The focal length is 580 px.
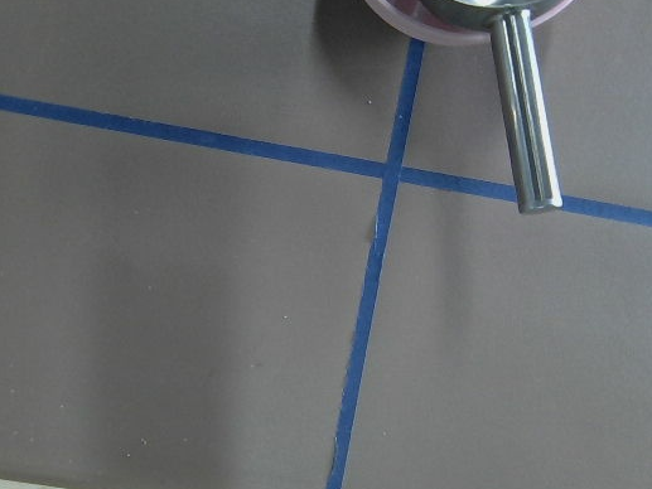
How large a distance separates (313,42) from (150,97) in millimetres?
110

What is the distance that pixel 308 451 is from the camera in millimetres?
381

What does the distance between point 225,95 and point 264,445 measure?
0.755ft

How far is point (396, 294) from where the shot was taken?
0.382m

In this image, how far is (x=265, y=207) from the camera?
377mm

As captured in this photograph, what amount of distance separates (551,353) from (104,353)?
29.4 centimetres

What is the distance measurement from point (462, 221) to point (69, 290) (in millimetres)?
259

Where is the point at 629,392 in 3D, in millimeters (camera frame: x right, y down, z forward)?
(201, 98, 390)

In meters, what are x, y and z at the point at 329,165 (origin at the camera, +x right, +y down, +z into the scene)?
(0.002, -0.051, 0.379)

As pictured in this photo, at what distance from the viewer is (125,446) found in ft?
1.232

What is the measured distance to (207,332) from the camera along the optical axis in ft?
1.237

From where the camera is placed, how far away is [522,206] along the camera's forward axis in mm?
271

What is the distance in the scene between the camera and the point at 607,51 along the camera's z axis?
38.6cm

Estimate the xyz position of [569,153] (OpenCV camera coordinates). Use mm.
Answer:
(157, -59, 386)

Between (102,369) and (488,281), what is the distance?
0.259 metres

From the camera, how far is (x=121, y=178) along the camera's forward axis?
373mm

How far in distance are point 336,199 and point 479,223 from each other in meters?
0.095

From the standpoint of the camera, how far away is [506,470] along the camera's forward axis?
0.387 meters
